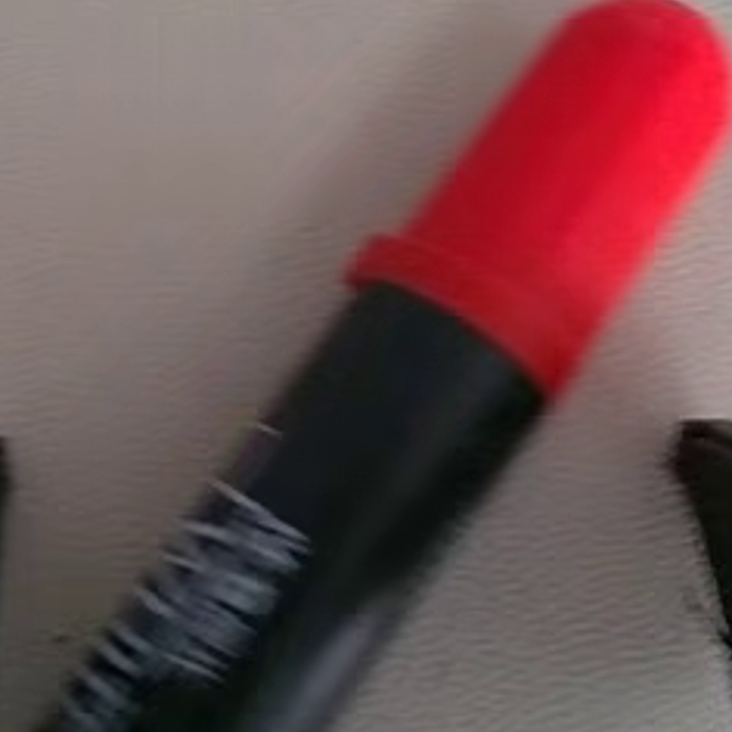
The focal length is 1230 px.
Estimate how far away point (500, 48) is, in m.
0.11
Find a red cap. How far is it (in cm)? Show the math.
Location: (528, 240)
Edges: (489, 123), (657, 235)
Size in the image = sqrt((657 - 489)^2 + (235 - 123)^2) = 202 px
Real size: about 1.6 cm
Depth = focal length * real size / size in the image = 1230 * 1.6 / 202 = 9.7 cm
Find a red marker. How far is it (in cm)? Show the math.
Location: (290, 575)
Edges: (207, 494), (395, 624)
Size in the image = sqrt((395 - 207)^2 + (624 - 494)^2) = 229 px
Real size: about 1.7 cm
Depth = focal length * real size / size in the image = 1230 * 1.7 / 229 = 9.1 cm
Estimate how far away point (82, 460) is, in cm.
10.0
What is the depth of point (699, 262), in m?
0.10
